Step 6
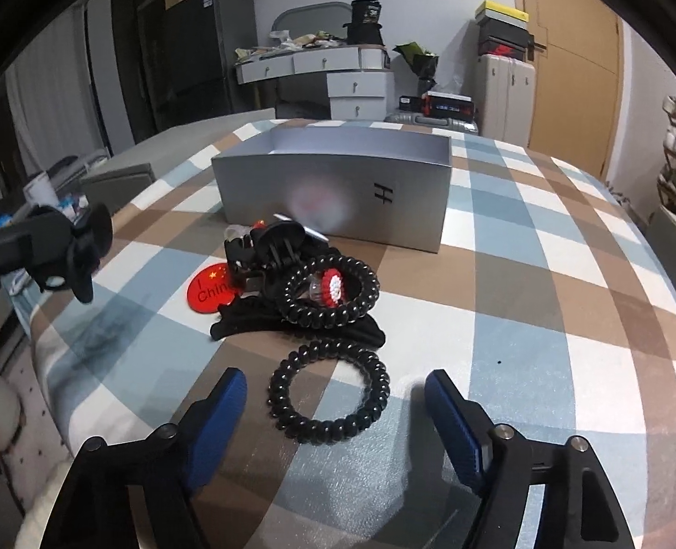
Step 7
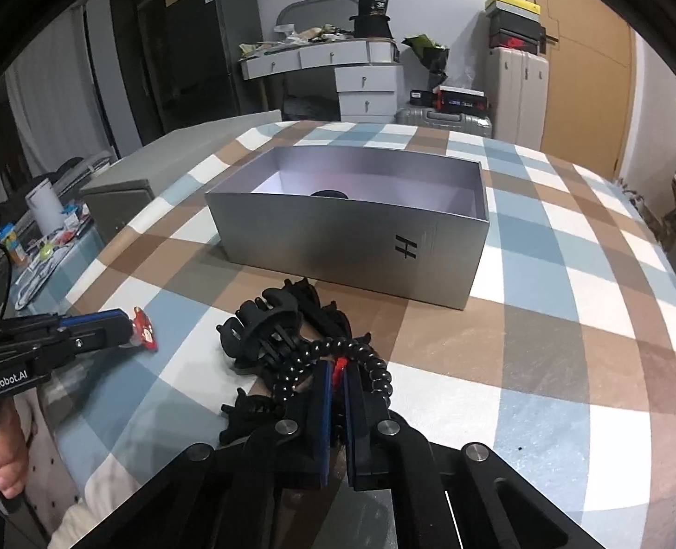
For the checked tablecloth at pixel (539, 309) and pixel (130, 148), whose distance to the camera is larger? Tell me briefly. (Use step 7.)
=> That would be pixel (130, 148).
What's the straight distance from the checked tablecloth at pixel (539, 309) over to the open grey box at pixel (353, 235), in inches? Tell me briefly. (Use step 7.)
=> Around 5.3 inches.
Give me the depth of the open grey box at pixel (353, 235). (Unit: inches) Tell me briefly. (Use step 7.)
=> Close to 6.3 inches.
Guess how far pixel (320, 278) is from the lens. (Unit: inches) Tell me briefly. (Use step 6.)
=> Depth: 6.1 inches.
